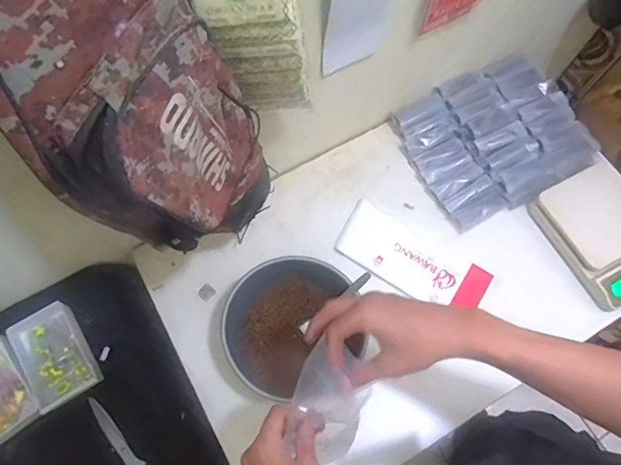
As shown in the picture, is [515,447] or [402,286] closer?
[515,447]

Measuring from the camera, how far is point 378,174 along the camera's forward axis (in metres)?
0.84

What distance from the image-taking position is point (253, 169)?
60.9 centimetres

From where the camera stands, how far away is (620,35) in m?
1.01

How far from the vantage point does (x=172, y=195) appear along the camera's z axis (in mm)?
401

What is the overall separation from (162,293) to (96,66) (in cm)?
50.3

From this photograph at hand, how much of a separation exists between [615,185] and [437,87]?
351 mm

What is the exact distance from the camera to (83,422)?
2.159 feet

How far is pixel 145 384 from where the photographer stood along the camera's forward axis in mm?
736

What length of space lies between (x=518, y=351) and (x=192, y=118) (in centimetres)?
34.7

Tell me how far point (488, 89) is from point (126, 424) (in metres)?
0.82

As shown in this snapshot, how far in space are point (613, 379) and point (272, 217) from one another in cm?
55.2

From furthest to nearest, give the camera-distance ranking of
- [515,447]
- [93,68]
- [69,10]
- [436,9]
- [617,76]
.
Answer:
[617,76], [436,9], [515,447], [93,68], [69,10]

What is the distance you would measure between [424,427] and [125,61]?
62.0cm

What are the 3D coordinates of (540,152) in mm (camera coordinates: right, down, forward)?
(396, -137, 814)

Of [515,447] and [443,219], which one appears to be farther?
[443,219]

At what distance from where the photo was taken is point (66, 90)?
0.31 m

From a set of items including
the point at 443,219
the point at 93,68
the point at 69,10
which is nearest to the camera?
the point at 69,10

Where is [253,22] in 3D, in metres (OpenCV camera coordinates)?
(-0.053, -0.196, 0.440)

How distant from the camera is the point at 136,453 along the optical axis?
666 millimetres

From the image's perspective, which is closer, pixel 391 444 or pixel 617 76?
pixel 391 444

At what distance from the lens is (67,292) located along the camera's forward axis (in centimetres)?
73.5

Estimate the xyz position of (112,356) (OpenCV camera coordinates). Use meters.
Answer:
(-0.304, 0.191, 0.727)
